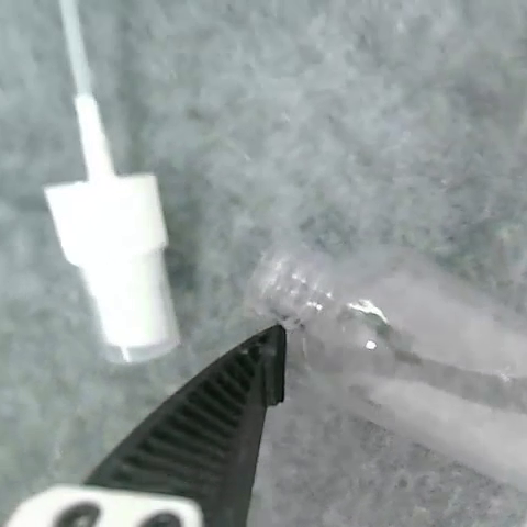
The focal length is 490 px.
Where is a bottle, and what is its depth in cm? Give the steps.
Pixel: (406, 346)
Edge pixels: (380, 423), (461, 281)
Size in the image = √((461 − 380)² + (423 − 281)²) = 163 px
Actual size ≈ 5.0 cm
Depth = focal length × actual size / size in the image = 490 × 5.0 / 163 = 15.0 cm
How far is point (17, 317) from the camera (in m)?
0.124
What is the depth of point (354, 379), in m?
0.146
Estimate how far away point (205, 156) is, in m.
0.129
